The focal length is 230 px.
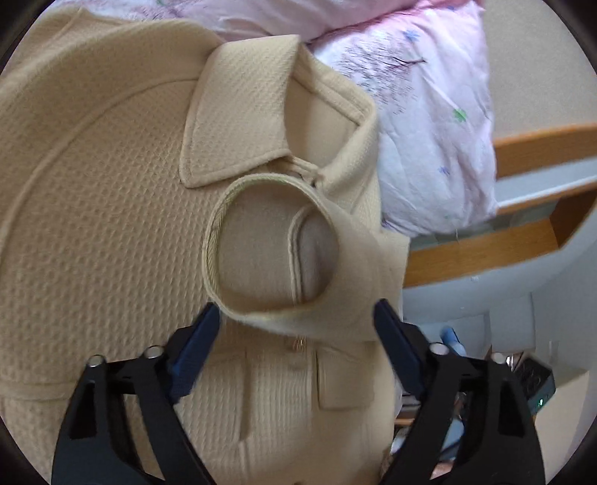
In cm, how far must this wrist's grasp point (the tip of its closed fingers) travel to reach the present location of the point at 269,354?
4.8

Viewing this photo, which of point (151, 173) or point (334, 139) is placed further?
point (334, 139)

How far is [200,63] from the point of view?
13.6 cm

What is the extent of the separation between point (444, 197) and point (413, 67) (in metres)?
0.243

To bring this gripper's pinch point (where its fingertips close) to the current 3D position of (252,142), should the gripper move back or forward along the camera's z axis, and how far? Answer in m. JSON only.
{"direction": "forward", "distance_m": 0.032}

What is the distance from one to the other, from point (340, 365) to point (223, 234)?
191 millimetres

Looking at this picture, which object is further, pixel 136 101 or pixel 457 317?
pixel 457 317

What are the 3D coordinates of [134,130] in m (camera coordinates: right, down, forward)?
(-0.093, -0.064, 0.094)

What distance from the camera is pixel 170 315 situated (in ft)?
0.325

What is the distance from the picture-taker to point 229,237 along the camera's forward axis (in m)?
0.138

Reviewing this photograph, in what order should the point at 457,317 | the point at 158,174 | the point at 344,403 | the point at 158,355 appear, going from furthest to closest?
the point at 457,317 > the point at 344,403 > the point at 158,174 > the point at 158,355

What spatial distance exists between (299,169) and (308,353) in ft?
0.526

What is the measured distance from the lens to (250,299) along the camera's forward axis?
0.141 metres

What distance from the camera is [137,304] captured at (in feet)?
0.278

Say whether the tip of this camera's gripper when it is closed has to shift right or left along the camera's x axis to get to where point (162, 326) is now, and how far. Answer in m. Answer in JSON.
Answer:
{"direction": "left", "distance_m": 0.066}

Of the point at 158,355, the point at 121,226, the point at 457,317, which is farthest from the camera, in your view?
the point at 457,317

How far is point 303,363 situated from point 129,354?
0.419ft

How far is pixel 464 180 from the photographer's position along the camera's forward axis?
315mm

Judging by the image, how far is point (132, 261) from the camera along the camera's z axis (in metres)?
0.088

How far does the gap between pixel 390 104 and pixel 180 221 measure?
11.74 inches

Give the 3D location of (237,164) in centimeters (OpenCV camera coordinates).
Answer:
(-4.3, -5.6, 15.3)

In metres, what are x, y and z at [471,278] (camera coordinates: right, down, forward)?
(1.333, 0.272, 1.391)

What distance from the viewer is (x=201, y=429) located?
86 mm

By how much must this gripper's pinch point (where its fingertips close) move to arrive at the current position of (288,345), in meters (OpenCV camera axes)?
(-0.007, 0.040, 0.027)

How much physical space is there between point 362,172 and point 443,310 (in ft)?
8.320

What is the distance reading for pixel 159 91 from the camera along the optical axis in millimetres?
107

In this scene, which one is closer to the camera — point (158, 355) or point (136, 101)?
point (158, 355)
